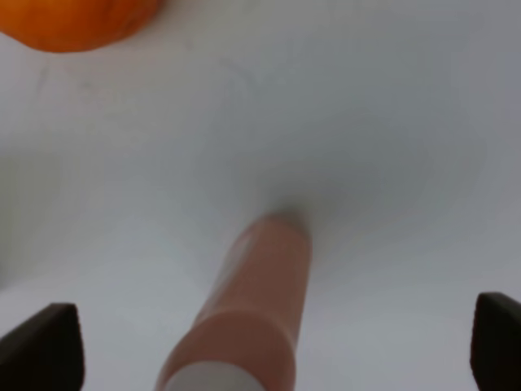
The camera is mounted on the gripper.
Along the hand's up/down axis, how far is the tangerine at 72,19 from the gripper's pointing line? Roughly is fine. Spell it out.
Up three inches.
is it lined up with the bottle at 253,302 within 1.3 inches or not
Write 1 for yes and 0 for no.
1
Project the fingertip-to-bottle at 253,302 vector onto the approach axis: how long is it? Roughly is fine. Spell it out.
One inch.
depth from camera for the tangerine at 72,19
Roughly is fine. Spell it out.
Six inches.
